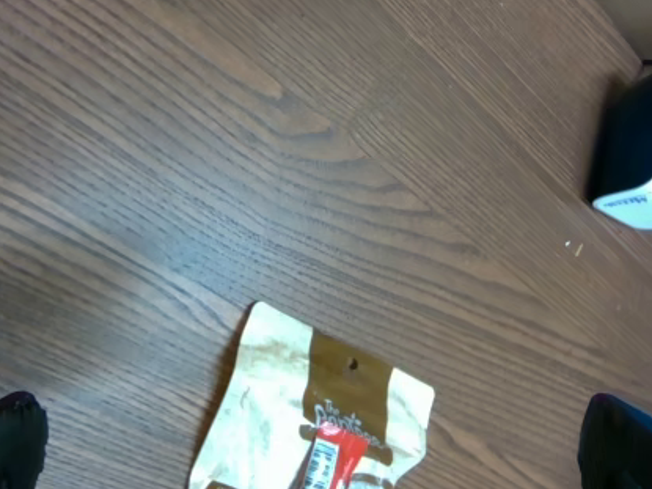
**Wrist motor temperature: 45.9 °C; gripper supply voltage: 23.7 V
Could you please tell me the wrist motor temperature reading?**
45.9 °C

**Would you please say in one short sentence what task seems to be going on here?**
The gripper seems to be getting ready to pick up an item from the wooden surface.

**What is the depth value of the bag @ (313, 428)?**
280 mm

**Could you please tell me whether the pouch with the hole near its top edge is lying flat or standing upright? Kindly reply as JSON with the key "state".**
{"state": "lying flat"}

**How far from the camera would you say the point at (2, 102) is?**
224 mm

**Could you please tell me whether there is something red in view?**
Yes, there is.

